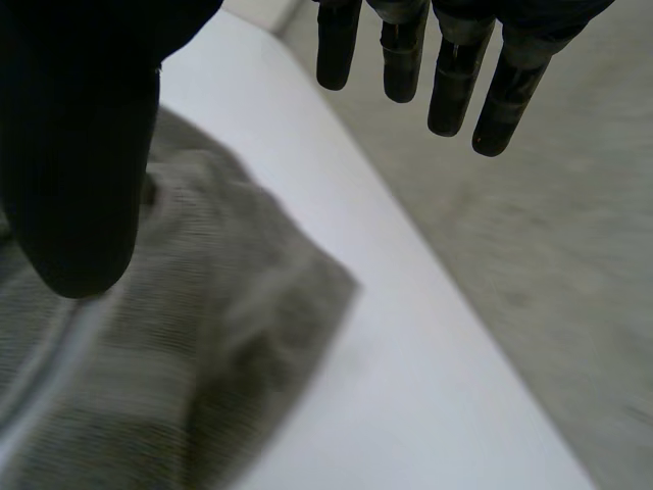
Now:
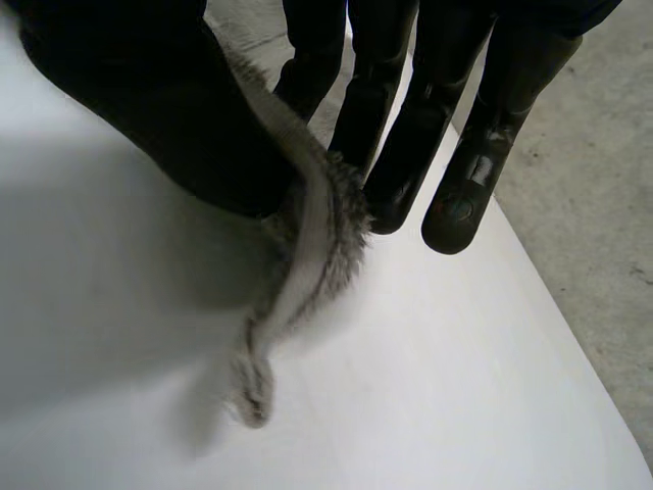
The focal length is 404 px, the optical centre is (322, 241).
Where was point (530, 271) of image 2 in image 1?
[531, 414]
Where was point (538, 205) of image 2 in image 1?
[532, 345]
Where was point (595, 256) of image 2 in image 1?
[595, 397]
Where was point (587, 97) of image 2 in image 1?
[559, 247]
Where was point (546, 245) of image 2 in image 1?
[546, 384]
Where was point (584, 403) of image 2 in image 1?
out of view
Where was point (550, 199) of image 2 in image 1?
[543, 340]
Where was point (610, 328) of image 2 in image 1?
[627, 474]
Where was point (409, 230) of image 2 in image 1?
[373, 448]
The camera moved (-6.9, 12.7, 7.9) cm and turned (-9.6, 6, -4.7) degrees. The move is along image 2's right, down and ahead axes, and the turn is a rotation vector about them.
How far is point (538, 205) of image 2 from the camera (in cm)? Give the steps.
Same point in image 1: (532, 345)
Lens distortion: small
Corrected for the turn = (532, 345) rotated by (9.6, -6, 4.7) degrees = (470, 286)
Shift in y = 286 - 205 = 81 px
Pixels from centre = 286 - 241 = 45 px
Depth = (focal length * move down - pixels from centre * move ahead) / shift = (404 * 12.7 - 45 * 7.9) / 81 = (5130.8 - 355.5) / 81 = 4775.3 / 81 = 59.0 cm
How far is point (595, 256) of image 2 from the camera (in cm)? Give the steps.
Same point in image 1: (595, 397)
Lens distortion: small
Corrected for the turn = (595, 397) rotated by (9.6, -6, 4.7) degrees = (516, 334)
Shift in x = 516 - 595 = -79 px
Pixels from centre = 516 - 322 = 194 px
Depth = (focal length * move right - pixels from centre * move ahead) / shift = (404 * (-6.9) - 194 * 7.9) / (-79) = (-2787.6 - 1532.6) / (-79) = -4320.2 / (-79) = 54.7 cm
